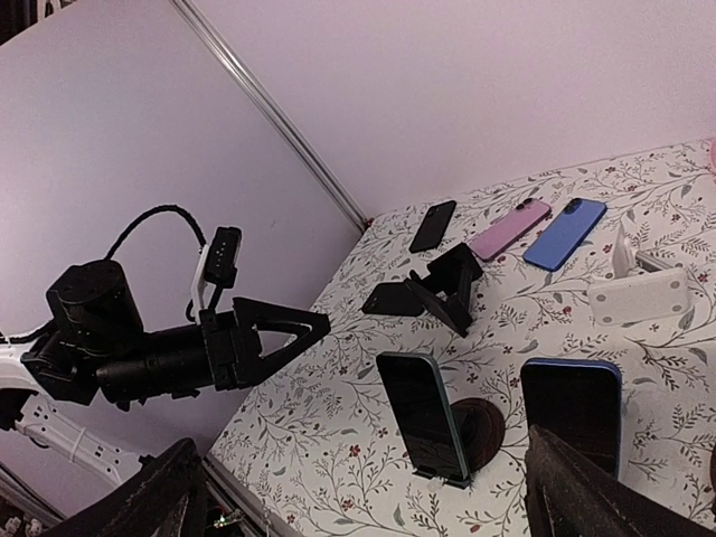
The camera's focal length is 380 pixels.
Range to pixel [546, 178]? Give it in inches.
25.0
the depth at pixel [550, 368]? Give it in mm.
217
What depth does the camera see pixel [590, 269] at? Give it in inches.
16.9
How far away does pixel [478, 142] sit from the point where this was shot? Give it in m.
0.690
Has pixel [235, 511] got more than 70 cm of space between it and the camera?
No
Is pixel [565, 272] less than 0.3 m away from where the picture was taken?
No
